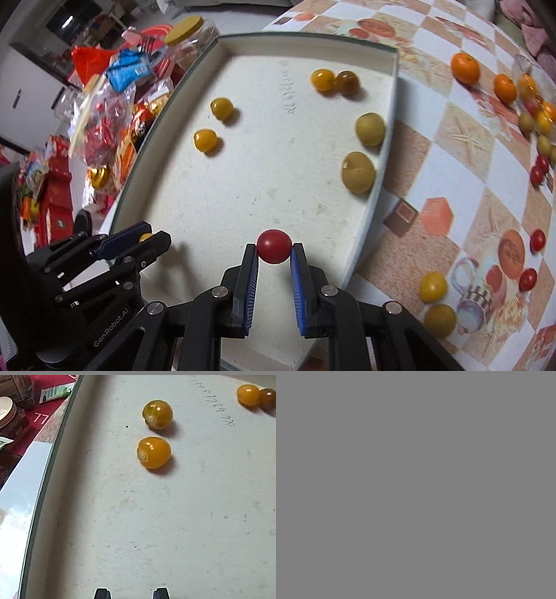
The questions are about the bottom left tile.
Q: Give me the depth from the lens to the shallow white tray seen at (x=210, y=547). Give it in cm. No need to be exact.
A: 15 cm
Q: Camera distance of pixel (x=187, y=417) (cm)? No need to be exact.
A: 20 cm
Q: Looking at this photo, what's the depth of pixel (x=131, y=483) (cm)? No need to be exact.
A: 17 cm
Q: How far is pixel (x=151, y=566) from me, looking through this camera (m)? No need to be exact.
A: 0.14 m
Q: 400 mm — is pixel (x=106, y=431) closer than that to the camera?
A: yep
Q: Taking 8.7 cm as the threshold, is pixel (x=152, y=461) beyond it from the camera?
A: yep
